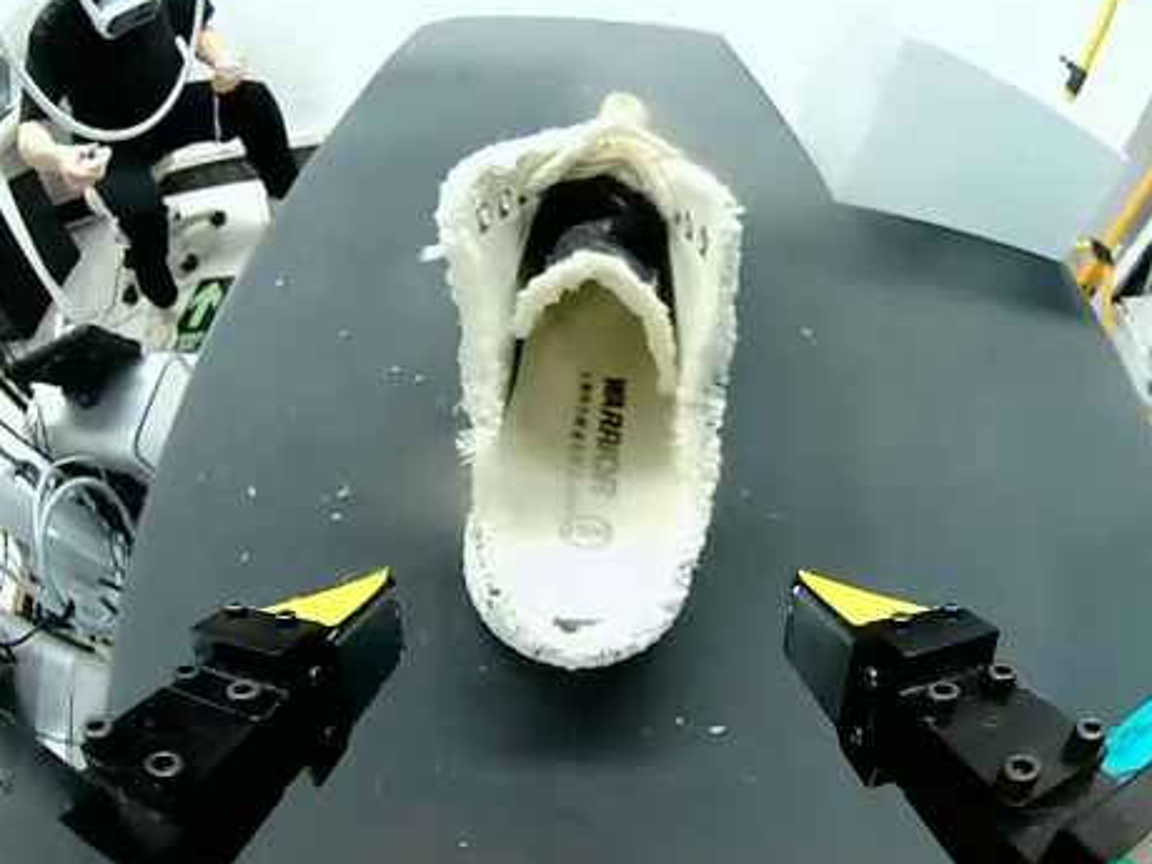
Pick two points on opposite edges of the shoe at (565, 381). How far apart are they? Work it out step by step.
Real span ≈ 7.5 cm
Edge pixels: (462, 381), (725, 381)
Span in pixels = 725 - 462 = 263 px
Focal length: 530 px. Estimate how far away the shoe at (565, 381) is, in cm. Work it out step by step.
Distance from the camera = focal length × real span / span in pixels = 530 × 7.5 / 263 = 15.1 cm
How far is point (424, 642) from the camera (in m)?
0.16
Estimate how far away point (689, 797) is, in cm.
13.9
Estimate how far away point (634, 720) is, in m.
0.15
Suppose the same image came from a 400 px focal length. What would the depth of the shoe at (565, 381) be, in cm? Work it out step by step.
Distance from the camera = focal length × real span / span in pixels = 400 × 7.5 / 263 = 11.4 cm
